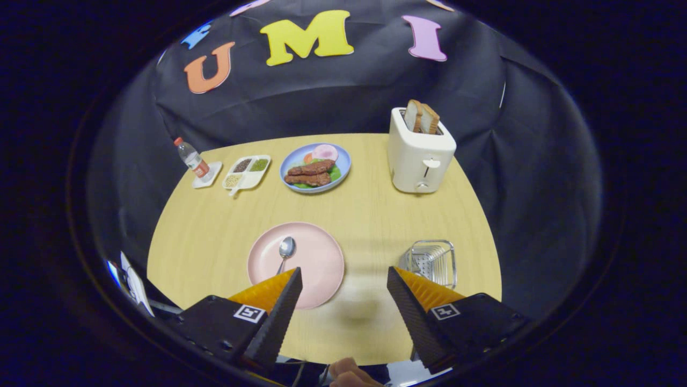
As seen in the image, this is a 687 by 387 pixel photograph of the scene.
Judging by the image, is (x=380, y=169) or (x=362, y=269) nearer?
(x=362, y=269)

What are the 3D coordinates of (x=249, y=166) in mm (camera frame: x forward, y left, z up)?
(498, 328, 114)

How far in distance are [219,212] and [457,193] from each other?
0.70 metres

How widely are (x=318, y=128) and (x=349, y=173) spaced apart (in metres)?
0.35

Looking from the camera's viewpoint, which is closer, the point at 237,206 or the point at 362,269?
the point at 362,269

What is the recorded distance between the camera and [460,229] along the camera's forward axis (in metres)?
0.35

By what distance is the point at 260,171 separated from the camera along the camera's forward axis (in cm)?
48.2

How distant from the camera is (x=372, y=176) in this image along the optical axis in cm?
47.7

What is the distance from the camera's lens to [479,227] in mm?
346

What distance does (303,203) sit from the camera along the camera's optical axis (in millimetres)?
427

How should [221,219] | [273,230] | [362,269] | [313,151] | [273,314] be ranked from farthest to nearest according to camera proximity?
[313,151] → [221,219] → [273,230] → [362,269] → [273,314]

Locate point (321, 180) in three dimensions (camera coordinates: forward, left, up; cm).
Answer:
(42.5, 6.7, 4.7)

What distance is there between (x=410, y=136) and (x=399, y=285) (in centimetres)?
31.3

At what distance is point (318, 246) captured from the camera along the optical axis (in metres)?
0.34

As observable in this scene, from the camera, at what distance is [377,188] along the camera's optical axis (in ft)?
1.47

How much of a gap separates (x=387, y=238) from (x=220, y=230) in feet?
1.45

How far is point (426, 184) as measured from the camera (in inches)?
14.82

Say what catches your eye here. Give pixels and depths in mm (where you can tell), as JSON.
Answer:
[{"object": "divided white dish", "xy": [246, 171], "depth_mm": 484}, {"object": "pink plate", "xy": [316, 257], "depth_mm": 330}, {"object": "wire cutlery holder", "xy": [431, 261]}, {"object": "small water bottle", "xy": [191, 158]}, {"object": "white toaster", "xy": [419, 156], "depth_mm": 313}, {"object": "metal spoon", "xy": [285, 252], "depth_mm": 330}]
